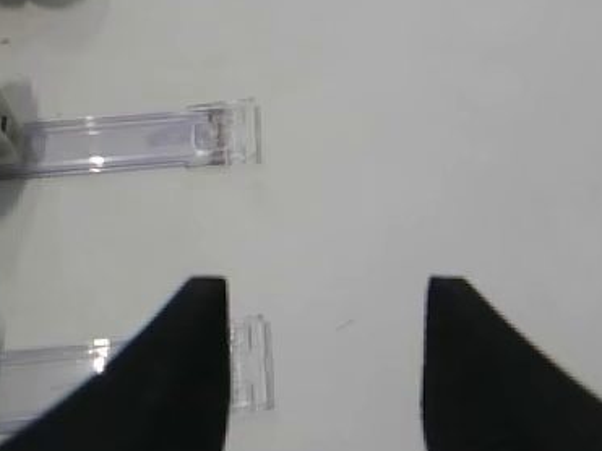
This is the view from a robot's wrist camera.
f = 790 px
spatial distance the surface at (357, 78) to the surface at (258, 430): 7.7 inches
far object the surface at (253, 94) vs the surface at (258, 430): the surface at (253, 94)
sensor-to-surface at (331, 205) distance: 15.1 inches
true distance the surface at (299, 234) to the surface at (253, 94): 3.6 inches
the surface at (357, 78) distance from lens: 16.7 inches
